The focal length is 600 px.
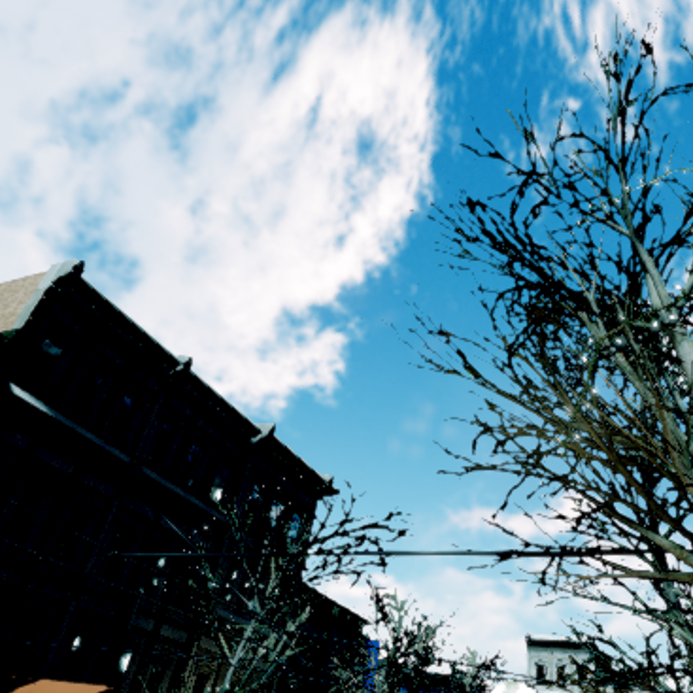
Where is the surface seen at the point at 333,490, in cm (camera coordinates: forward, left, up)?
(2893, 43, -682)

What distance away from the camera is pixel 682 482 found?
3.94m

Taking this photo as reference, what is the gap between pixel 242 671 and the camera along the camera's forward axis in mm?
23157

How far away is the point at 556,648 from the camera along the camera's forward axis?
4751 centimetres

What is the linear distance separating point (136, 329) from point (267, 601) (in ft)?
30.9

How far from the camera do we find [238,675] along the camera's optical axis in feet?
74.7

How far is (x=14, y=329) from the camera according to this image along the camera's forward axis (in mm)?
16159

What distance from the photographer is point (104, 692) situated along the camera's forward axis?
13.9 m

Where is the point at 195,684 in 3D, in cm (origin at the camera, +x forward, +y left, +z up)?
(2113, 488, -1133)

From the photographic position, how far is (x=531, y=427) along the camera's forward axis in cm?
508

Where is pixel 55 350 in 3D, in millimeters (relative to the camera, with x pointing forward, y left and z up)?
(18669, 8353, -128)

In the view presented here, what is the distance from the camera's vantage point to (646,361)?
375 cm

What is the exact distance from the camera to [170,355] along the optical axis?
21461mm
